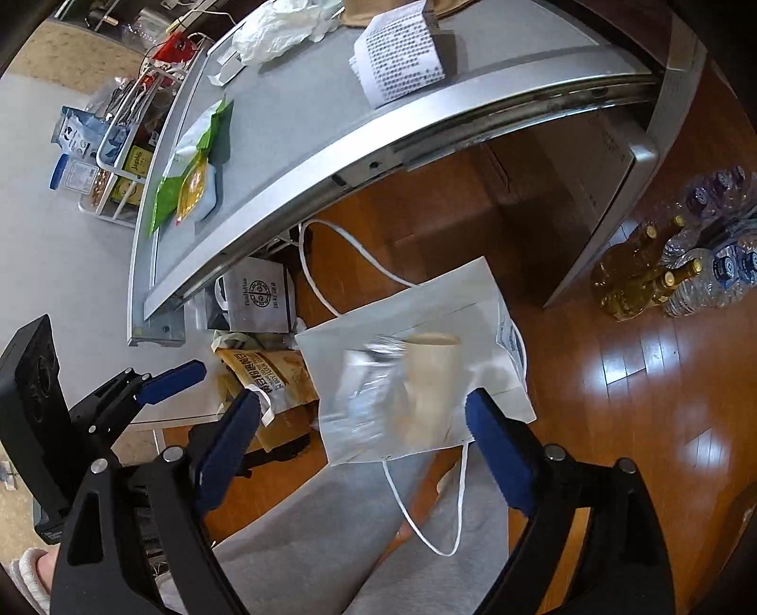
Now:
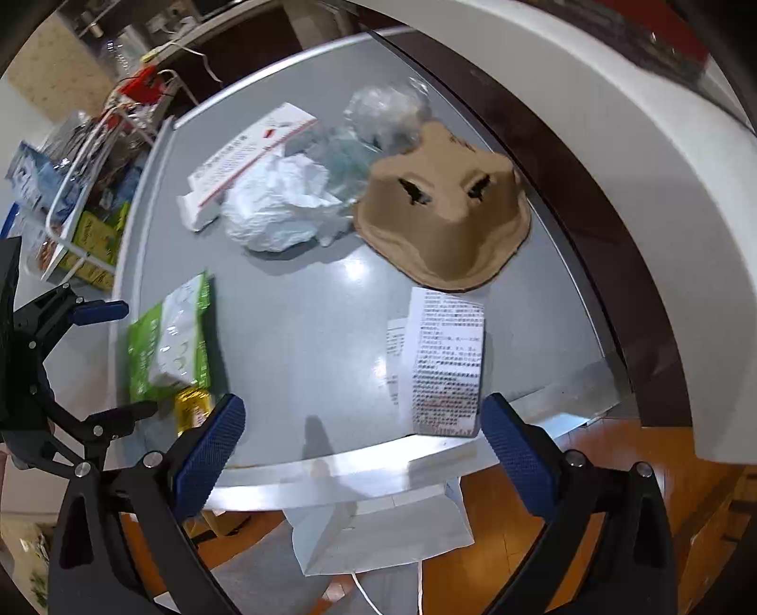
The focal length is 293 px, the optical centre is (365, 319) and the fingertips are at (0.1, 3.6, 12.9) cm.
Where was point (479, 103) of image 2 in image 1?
out of view
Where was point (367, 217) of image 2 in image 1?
[349, 13]
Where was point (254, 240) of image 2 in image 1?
[258, 50]
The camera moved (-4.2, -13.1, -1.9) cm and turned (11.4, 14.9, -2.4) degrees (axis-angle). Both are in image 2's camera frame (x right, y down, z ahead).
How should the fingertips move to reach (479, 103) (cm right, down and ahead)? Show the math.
Match in image 1: out of view, so can't triangulate
Depth ≈ 15.1 cm
Right of the camera ≈ 8.0 cm
Down from the camera ≈ -15.1 cm
Offset = (right, down, depth) − fingertips = (8.0, -15.1, 15.1) − (0.1, 3.6, 12.9) = (7.9, -18.7, 2.2) cm
Between the fingers? no
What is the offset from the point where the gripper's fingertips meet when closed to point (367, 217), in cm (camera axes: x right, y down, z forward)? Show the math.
Match in image 1: (349, 13)
Lens distortion: too large to triangulate
Depth ≈ 17.3 cm
Right of the camera ≈ 0.2 cm
Down from the camera ≈ -6.3 cm
Offset = (right, down, depth) − fingertips = (0.2, -6.3, 17.3) − (0.1, 3.6, 12.9) = (0.1, -9.9, 4.4) cm
Between the fingers? no
